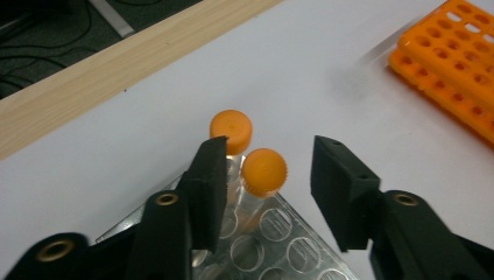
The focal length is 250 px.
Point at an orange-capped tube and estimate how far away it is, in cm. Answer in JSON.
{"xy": [231, 125], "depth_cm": 12.3}
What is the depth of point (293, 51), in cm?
32.0
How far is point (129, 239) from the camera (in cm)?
6.4
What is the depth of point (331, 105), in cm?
28.6
